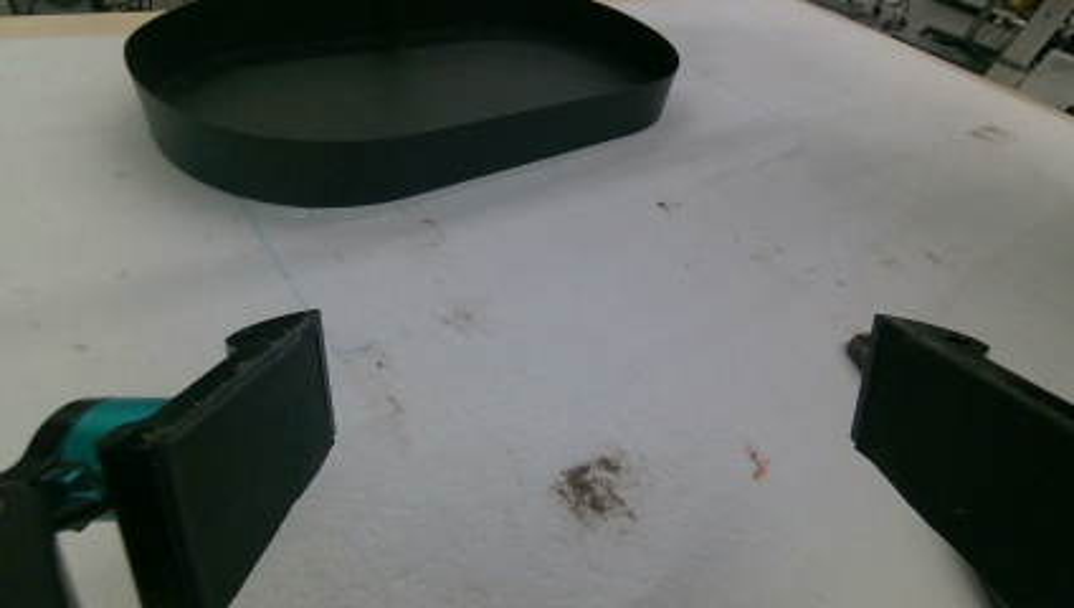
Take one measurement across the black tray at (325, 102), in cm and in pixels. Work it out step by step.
True size ≈ 25.1 cm
Opposite edges: (143, 103), (662, 103)
Size in pixels = 662 - 143 = 519 px
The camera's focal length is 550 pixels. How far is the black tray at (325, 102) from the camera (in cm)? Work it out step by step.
Distance = focal length * true size / size in pixels = 550 * 25.1 / 519 = 26.6 cm
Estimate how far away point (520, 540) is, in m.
0.145
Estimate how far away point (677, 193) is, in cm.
28.4
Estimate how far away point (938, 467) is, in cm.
7.4
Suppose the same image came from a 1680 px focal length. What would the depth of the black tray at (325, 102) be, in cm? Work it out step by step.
Distance = focal length * true size / size in pixels = 1680 * 25.1 / 519 = 81.2 cm
